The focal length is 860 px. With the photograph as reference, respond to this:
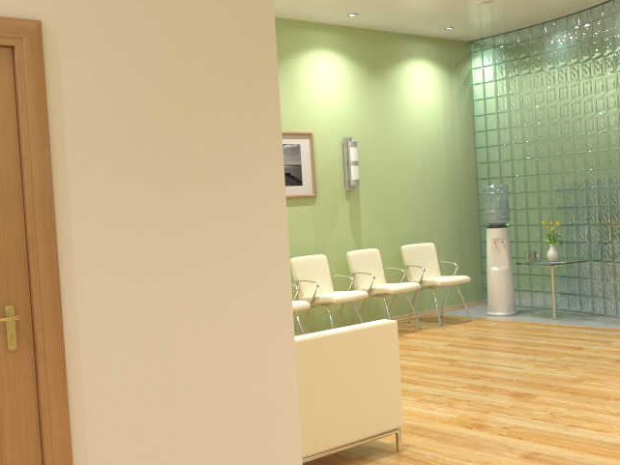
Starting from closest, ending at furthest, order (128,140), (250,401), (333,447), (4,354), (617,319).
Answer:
(4,354) → (128,140) → (250,401) → (333,447) → (617,319)

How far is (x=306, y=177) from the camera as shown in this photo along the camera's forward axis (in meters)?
9.08

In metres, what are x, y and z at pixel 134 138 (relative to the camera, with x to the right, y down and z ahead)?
(-0.66, -0.36, 3.33)

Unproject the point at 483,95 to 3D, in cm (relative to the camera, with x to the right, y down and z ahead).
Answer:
(217, -172, 1063)

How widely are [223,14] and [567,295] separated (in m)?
7.17

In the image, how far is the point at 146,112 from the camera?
3356 mm

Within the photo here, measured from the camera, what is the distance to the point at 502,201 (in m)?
9.68

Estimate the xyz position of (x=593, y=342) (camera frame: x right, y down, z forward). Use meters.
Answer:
(2.58, 1.01, 7.66)

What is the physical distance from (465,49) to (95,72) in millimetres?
8157

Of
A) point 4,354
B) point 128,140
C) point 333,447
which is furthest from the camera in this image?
point 333,447

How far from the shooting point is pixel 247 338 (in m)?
3.64

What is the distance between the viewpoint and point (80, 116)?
319 centimetres

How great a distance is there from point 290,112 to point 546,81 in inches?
122

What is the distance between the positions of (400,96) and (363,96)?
599mm

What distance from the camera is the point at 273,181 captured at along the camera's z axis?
3.73 metres

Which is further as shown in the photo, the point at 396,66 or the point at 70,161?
the point at 396,66

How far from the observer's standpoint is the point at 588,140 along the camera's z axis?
9.23 m

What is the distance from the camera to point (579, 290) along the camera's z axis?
9.53 metres

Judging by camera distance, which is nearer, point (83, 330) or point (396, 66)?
point (83, 330)

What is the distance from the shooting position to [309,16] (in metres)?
8.90

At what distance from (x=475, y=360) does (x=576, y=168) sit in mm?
3245

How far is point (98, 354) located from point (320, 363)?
1.48 meters

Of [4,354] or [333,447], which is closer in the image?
[4,354]
